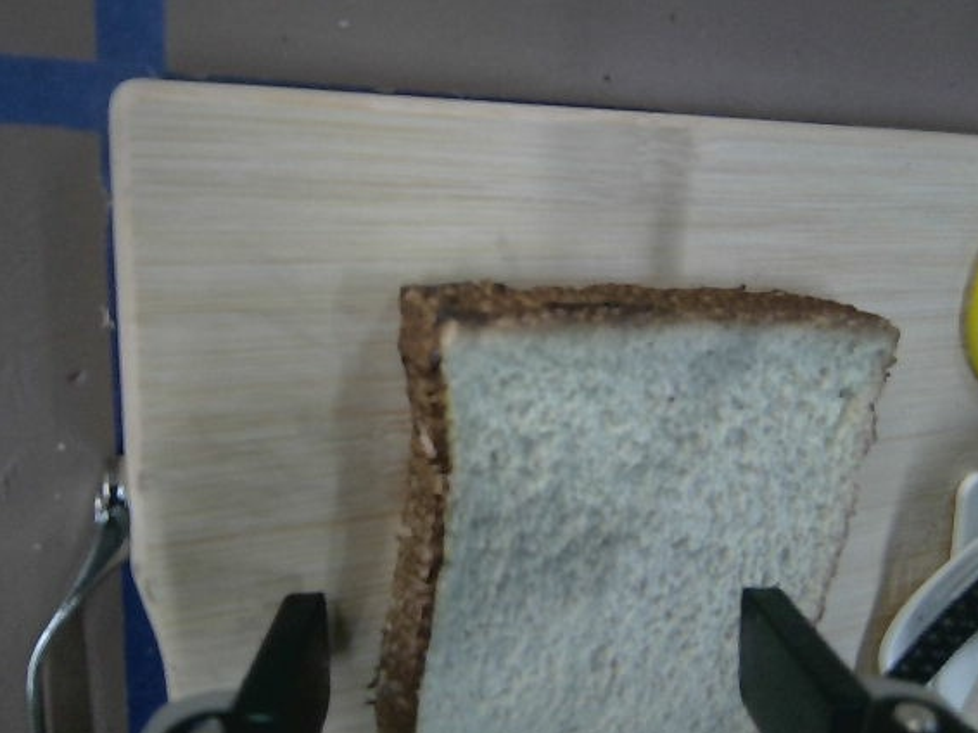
With respect to the gripper, is the bread seen at (633,453) located on the left or on the right? Tell me briefly.
Looks like right.
On the wrist camera, does the arm need to shift up or down to be pointed dead at the bread seen at (633,453)? Answer in a sentence.
It's up.
